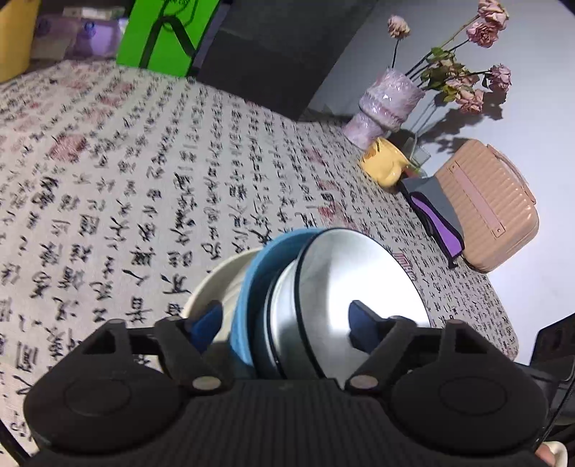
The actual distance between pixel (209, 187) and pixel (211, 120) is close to 0.18 metres.
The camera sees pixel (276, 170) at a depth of 0.40 metres.
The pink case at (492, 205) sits 0.52 metres from the camera.
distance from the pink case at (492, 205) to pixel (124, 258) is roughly 0.73 metres
